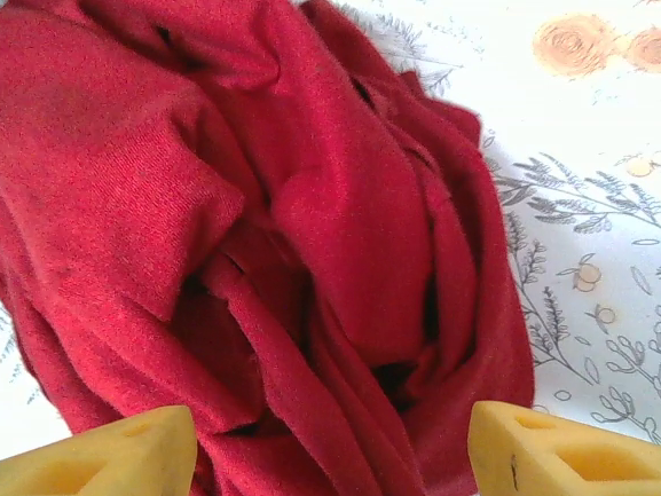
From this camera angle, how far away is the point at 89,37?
0.533 ft

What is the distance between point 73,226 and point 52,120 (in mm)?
37

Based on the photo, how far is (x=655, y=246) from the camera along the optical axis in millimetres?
205

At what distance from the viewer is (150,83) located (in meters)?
0.15

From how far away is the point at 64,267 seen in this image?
0.442 ft

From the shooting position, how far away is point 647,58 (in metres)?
0.23

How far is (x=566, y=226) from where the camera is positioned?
0.22 meters

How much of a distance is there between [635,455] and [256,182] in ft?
0.41

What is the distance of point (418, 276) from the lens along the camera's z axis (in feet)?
0.54

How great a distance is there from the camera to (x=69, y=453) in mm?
71

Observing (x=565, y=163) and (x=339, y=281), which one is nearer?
(x=339, y=281)

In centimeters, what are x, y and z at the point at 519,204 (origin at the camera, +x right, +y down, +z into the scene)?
(9.4, -2.2, 22.3)

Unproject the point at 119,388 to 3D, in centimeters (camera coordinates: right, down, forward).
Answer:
(-6.9, 4.6, 14.5)

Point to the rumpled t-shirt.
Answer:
(244,209)

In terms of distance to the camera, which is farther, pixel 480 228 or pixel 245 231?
pixel 480 228

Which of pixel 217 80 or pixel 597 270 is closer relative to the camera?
pixel 217 80

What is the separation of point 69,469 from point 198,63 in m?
0.15

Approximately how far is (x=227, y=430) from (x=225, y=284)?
0.155ft
